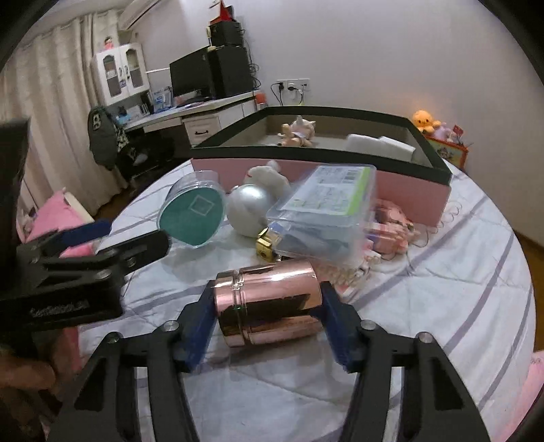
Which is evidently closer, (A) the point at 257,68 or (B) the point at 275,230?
(B) the point at 275,230

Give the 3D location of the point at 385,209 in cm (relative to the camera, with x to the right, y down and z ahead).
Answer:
(10.2, -2.1, 16.1)

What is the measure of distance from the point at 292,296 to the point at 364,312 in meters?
0.058

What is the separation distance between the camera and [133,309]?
0.136m

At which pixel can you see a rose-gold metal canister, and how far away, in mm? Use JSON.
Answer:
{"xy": [269, 299], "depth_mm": 98}

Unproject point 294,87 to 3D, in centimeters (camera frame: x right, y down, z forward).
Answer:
(18.8, -100.8, 119.2)

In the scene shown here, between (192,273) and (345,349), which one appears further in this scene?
(192,273)

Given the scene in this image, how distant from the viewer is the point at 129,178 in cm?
164.0

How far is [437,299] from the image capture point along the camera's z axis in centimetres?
10.9

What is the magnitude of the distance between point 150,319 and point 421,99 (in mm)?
1530

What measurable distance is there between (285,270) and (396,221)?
11.0cm

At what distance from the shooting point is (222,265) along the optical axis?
0.533 ft

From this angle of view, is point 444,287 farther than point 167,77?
No

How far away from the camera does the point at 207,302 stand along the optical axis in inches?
3.78

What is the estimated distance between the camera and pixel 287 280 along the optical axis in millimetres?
102

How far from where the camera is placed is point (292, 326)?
98 millimetres

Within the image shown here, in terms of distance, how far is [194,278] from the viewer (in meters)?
0.155

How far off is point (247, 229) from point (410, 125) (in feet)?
1.061
